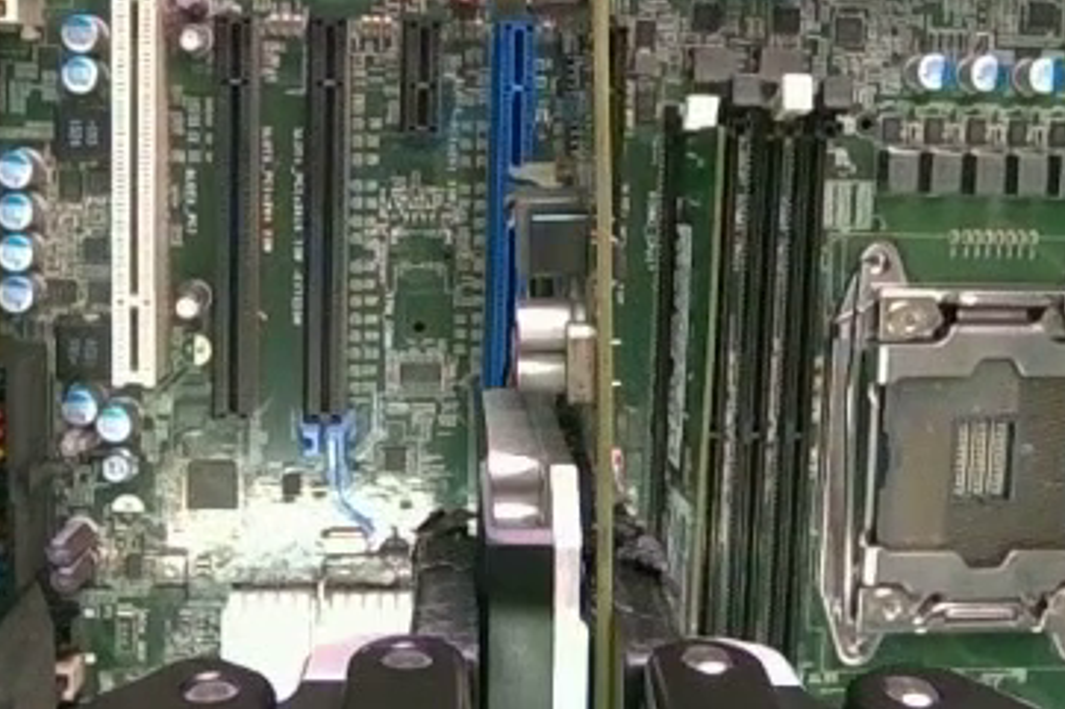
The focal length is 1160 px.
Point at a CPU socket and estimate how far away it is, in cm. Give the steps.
Location: (981, 404)
Edges: (974, 631), (983, 290)
Apparent span = √((983 − 974)² + (631 − 290)²) = 341 px
Real span ≈ 8.4 cm
Depth = focal length × real span ÷ apparent span = 1160 × 8.4 ÷ 341 = 28.6 cm
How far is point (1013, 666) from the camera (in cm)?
28.4
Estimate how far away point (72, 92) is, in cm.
25.4
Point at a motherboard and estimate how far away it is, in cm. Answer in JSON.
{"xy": [954, 92], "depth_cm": 26.8}
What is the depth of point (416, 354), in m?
0.267
